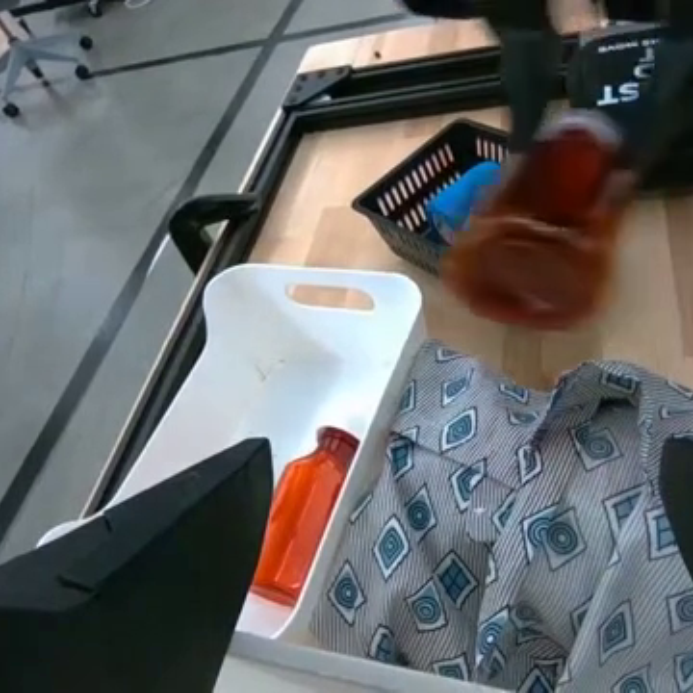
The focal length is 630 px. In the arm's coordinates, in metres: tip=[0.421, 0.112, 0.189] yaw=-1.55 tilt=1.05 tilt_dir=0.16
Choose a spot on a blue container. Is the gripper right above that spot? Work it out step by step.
Blue container: at (459, 193)
Where the gripper would land: (550, 664)
Error right in the image ≈ -0.020 m
Error up in the image ≈ 0.287 m
Image right, in the arm's axes = (cos(yaw), sin(yaw)) = (cos(-1.55), sin(-1.55)) = (0.021, -1.000)
Image up, in the arm's axes = (-sin(yaw), cos(yaw)) = (1.000, 0.021)
Move = error right · image right + error up · image up = -0.020 · (0.021, -1.000) + 0.287 · (1.000, 0.021) = (0.287, 0.026) m
Target = tip + move = (0.421, 0.112) + (0.287, 0.026) = (0.708, 0.138) m
Length of the move = √(0.287² + 0.026²) = 0.288 m
Lined up (within 0.02 m)? 0.288 ≥ 0.02, so no
